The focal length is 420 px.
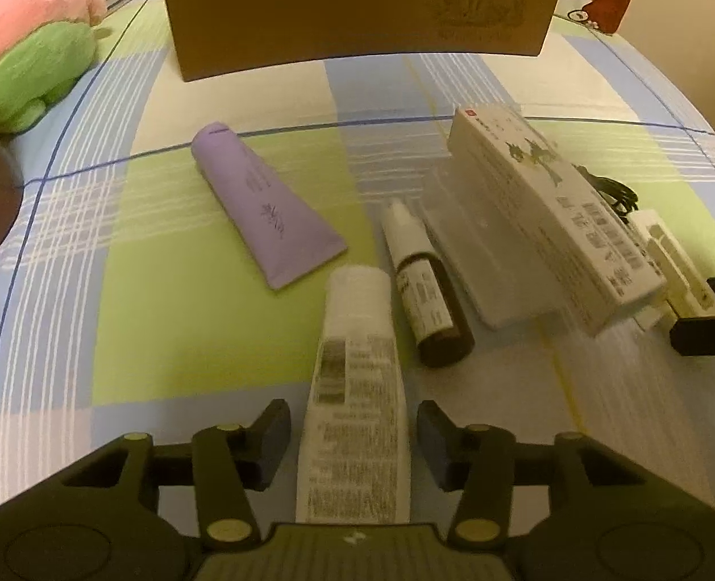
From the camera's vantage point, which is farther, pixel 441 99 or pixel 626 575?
pixel 441 99

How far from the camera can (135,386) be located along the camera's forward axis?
6.79 inches

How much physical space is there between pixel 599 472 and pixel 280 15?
0.34 m

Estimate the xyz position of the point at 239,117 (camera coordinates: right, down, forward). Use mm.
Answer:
(-84, -124, 277)

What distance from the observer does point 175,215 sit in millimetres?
228

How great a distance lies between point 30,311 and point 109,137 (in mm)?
150

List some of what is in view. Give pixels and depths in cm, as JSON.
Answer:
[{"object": "purple tube", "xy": [264, 202], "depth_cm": 21.3}, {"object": "dark dropper bottle", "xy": [425, 287], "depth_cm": 18.1}, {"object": "white tube", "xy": [357, 378], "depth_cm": 15.0}, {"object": "white carton", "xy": [553, 213], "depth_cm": 16.1}]

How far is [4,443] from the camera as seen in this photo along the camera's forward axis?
0.482ft

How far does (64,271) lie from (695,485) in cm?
37.3

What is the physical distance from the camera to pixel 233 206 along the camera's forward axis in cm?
21.4

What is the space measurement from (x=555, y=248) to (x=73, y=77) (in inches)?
16.28

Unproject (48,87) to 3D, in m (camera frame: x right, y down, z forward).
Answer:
(-0.270, -0.182, 0.267)

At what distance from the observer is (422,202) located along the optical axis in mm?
238

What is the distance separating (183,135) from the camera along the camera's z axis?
0.27 metres

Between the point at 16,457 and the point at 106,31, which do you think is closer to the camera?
the point at 16,457

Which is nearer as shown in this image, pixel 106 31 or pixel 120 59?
pixel 120 59

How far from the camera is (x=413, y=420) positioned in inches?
6.72

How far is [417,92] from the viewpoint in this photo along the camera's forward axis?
30.3 centimetres
